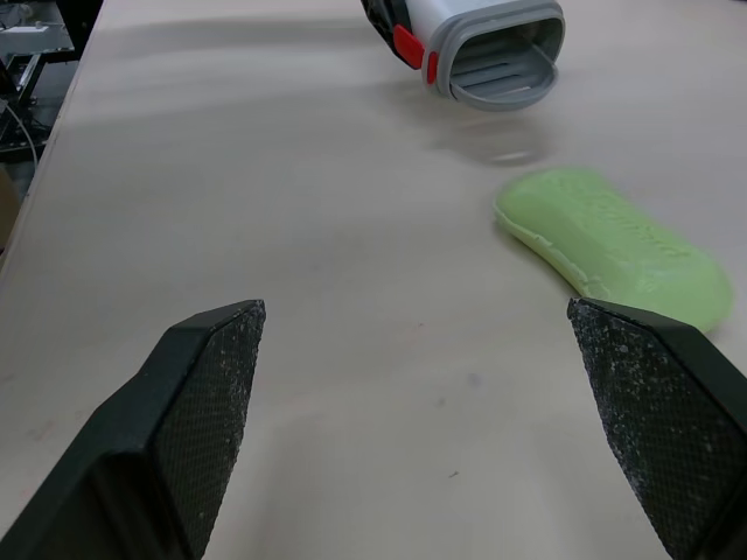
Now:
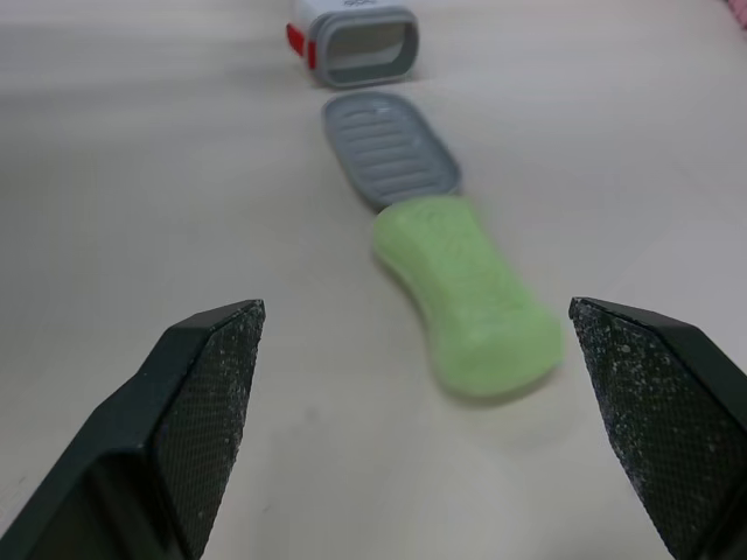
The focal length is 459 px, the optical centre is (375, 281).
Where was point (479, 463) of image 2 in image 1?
hidden
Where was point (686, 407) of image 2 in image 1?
on the gripper
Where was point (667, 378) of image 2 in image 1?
on the gripper
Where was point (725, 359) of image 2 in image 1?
on the gripper
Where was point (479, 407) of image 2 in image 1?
hidden
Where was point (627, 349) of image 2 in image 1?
on the gripper
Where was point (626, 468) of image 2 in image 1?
on the gripper
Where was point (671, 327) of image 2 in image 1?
on the gripper
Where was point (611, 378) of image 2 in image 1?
on the gripper
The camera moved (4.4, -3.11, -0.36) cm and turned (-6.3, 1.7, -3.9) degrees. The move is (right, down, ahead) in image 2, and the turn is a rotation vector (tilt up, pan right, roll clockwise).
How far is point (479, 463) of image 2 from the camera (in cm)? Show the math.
In image 1: hidden, so can't triangulate
Estimated depth ≈ 13.6 cm
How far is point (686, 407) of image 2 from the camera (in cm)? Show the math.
In image 1: it moves with the camera, so can't triangulate
Estimated depth ≈ 6.6 cm
